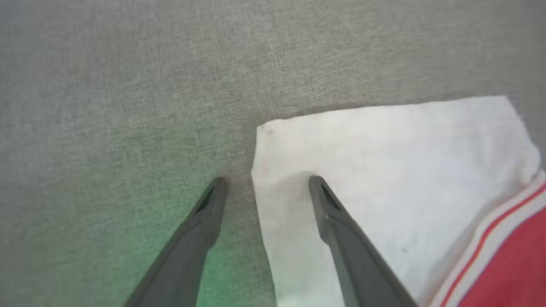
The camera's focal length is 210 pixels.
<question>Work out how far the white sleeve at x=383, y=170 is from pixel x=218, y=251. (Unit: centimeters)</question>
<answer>approx. 10.9 centimeters</answer>
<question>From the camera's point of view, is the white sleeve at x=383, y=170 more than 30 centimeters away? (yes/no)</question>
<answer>no</answer>
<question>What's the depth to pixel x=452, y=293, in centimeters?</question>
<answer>approx. 12.0 centimeters</answer>
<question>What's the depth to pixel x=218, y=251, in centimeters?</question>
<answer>approx. 12.2 centimeters</answer>
